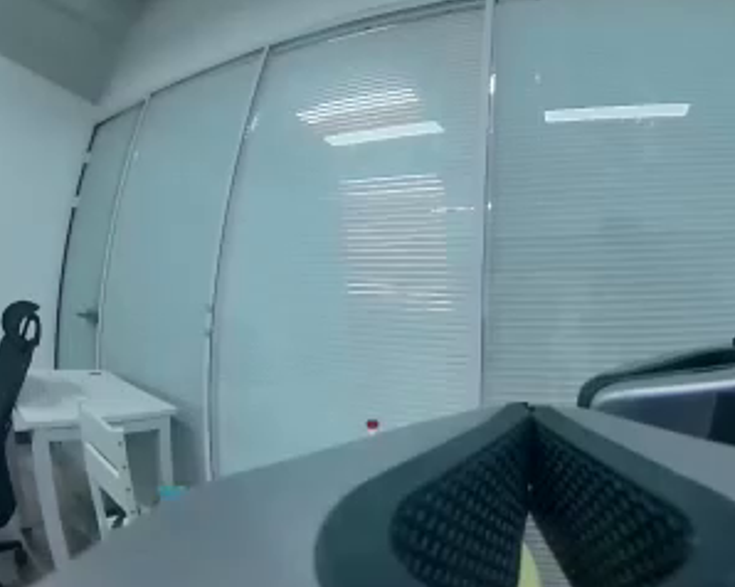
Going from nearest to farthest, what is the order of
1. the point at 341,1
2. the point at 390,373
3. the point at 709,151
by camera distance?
the point at 709,151 → the point at 390,373 → the point at 341,1

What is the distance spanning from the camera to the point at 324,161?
55.61 inches

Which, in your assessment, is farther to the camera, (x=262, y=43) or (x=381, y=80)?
(x=262, y=43)

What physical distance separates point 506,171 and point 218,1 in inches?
90.44

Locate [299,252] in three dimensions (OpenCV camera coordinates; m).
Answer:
(-0.249, -0.144, 1.436)

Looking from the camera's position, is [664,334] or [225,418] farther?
[225,418]

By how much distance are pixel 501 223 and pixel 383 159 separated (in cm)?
49.4

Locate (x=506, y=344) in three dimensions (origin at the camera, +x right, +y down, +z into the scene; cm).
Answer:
(37.9, 15.3, 101.1)

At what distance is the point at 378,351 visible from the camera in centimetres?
123.8

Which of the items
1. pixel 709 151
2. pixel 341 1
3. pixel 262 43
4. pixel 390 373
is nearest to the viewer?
pixel 709 151

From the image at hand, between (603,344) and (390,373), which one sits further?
(390,373)

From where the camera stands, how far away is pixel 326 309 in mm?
1354

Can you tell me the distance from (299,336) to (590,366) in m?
0.976

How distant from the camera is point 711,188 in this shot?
0.686 m

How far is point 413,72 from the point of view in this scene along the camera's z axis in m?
1.239

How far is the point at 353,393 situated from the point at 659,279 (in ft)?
3.305

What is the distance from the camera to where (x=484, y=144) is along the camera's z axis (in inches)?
42.12

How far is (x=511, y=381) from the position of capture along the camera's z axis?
39.37 inches

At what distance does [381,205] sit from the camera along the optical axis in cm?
126.1

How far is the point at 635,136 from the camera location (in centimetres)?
81.0

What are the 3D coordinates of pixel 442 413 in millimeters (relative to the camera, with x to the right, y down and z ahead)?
(206, 362, 1115)

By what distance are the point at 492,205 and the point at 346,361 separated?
2.278 feet

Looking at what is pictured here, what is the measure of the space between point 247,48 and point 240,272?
113.4 cm
